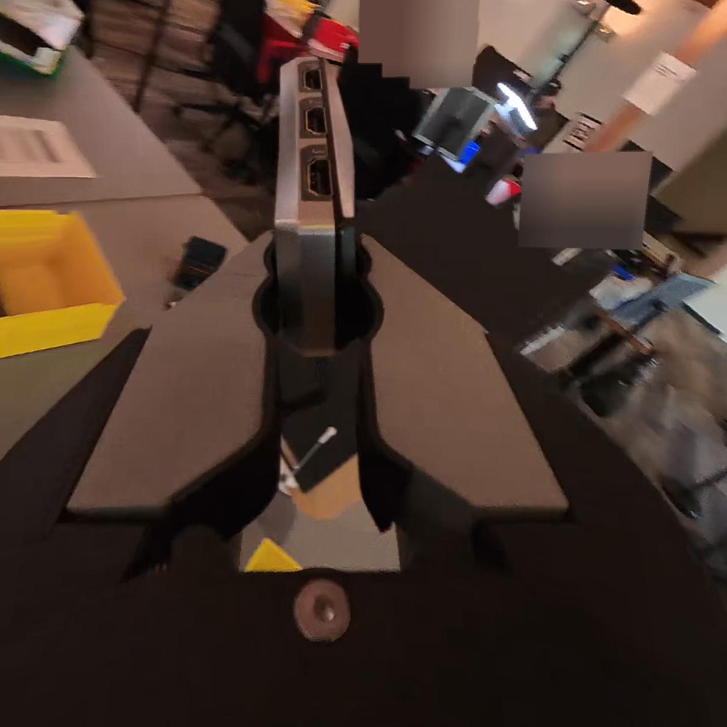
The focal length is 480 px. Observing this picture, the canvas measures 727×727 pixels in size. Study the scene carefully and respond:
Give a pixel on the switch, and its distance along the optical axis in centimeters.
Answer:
[308, 169], 10.9 centimeters

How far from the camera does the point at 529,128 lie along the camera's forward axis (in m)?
2.601

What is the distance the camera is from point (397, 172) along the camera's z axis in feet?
8.432

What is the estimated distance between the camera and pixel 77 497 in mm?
65

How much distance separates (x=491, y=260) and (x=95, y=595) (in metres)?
0.673

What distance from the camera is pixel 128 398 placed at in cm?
7.8

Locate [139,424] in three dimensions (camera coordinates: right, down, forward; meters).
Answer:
(-0.035, 0.009, 0.075)

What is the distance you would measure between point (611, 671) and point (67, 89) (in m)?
1.490

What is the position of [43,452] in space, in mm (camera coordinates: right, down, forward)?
(-47, 12, 70)

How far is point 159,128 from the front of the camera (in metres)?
2.621

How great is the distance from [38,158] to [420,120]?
180.8 centimetres

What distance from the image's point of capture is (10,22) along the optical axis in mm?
892

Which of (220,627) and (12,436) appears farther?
(12,436)

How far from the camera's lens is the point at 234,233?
1.090 m

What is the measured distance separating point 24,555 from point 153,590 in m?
0.019

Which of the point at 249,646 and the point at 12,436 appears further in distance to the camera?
the point at 12,436

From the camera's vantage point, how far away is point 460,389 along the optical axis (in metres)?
0.086
